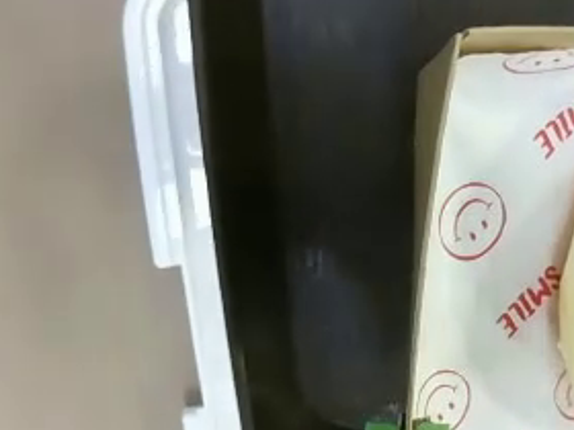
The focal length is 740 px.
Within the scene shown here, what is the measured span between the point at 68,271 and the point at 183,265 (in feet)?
0.26

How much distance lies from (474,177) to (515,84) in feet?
0.07

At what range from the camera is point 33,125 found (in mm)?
431

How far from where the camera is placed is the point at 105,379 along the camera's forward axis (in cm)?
48.0

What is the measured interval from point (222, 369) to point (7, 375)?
15.0 centimetres

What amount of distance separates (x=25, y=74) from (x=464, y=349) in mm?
341

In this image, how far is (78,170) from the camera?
0.44 m

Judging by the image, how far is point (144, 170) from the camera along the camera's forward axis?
0.42m

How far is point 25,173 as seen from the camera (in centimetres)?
43.8

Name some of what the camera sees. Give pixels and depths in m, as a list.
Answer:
- brown cardboard box (505,271): 0.166 m

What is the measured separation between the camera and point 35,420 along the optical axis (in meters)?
0.48

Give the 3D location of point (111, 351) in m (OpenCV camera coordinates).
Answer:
(-0.116, 0.087, 0.474)

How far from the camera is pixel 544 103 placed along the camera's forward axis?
0.516 ft

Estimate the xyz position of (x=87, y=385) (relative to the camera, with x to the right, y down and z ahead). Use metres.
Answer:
(-0.136, 0.113, 0.480)

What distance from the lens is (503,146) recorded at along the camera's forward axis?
158mm
